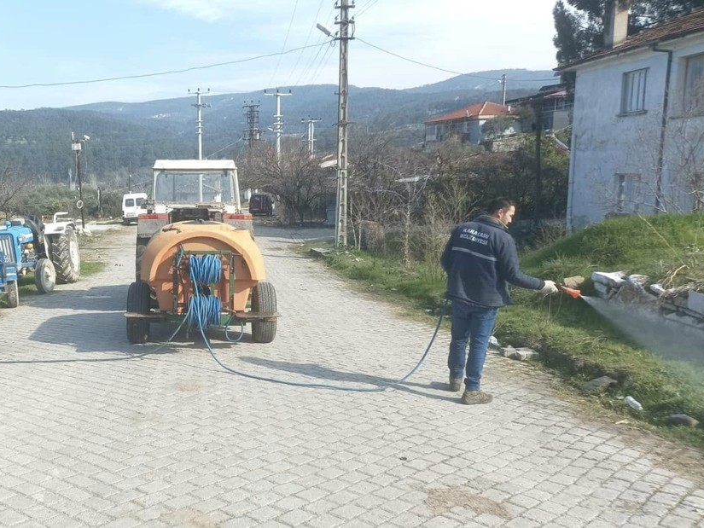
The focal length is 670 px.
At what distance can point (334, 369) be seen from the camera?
7375 millimetres

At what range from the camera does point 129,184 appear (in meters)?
66.6

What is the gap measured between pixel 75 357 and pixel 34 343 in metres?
1.20

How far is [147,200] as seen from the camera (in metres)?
11.9

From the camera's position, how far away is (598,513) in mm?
4085

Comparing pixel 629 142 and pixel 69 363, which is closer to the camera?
pixel 69 363

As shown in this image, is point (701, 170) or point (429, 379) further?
point (701, 170)

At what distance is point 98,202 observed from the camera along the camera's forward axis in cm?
5479

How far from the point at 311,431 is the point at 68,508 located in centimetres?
195

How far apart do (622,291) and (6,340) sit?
803cm

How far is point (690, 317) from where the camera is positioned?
7.51m

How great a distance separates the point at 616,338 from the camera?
787 cm

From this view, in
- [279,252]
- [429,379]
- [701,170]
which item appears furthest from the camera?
[279,252]

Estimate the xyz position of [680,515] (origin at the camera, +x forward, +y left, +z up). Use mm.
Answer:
(4050, -1980, -1517)

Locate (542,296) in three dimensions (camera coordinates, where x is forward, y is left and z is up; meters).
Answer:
(9.76, -2.76, -0.47)

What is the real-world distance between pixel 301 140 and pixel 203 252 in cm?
4447

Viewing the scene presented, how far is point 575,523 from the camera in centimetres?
397

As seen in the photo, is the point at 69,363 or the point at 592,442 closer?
the point at 592,442

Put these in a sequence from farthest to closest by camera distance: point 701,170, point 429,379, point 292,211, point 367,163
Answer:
point 292,211 > point 367,163 > point 701,170 > point 429,379

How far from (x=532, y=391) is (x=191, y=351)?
4.02 metres

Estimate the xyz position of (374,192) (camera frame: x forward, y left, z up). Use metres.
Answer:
(24.48, -0.81, 2.61)

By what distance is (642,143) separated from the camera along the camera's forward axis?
56.2 ft

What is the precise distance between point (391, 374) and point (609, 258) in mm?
4931
